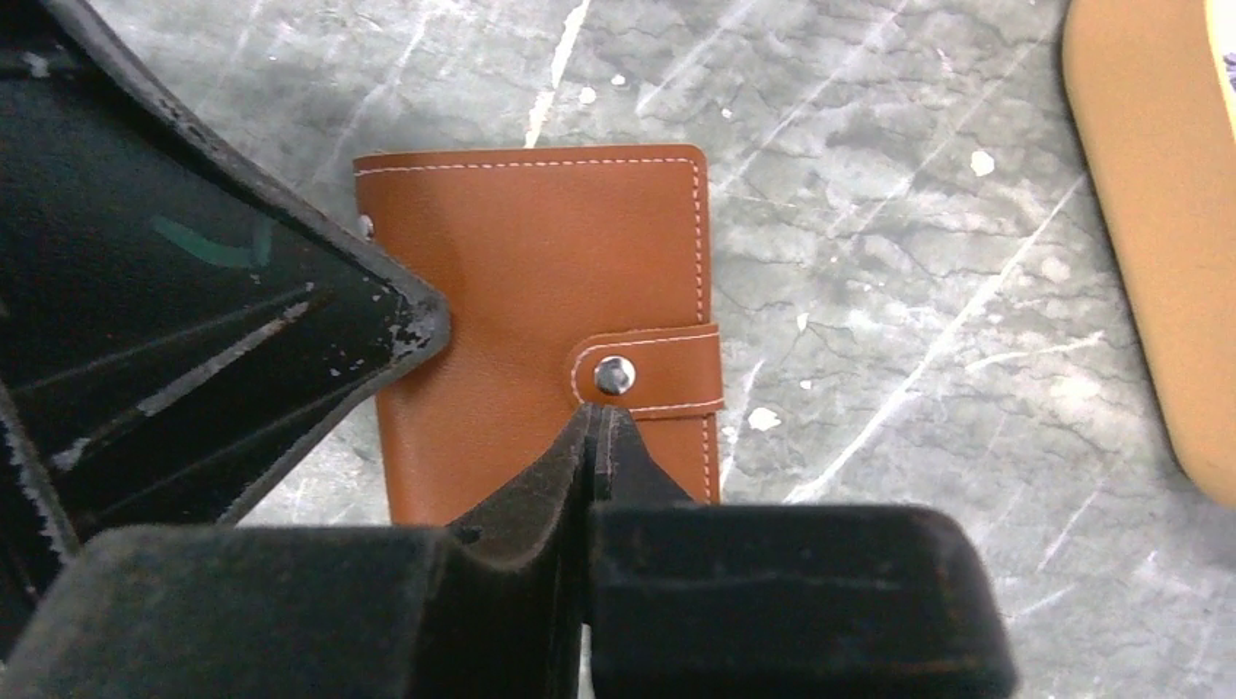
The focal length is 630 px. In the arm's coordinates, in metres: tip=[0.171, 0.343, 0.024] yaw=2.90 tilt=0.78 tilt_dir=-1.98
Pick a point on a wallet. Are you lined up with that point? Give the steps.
Wallet: pixel (551, 233)
Going straight down, the gripper lands at: (597, 411)
Offset right in the image ≈ -0.012 m
Offset up in the image ≈ 0.045 m
Image right, in the arm's axes = (cos(yaw), sin(yaw)) = (cos(2.90), sin(2.90)) = (-0.971, 0.239)
Image up, in the arm's axes = (-sin(yaw), cos(yaw)) = (-0.239, -0.971)
Move = offset right × image right + offset up × image up = -0.012 × (-0.971, 0.239) + 0.045 × (-0.239, -0.971) = (0.001, -0.047) m
Goal = tip + move = (0.171, 0.343) + (0.001, -0.047) = (0.172, 0.296) m
Length of the move = √(0.001² + (-0.047)²) = 0.047 m
Lined up (within 0.02 m)? 0.047 ≥ 0.02, so no
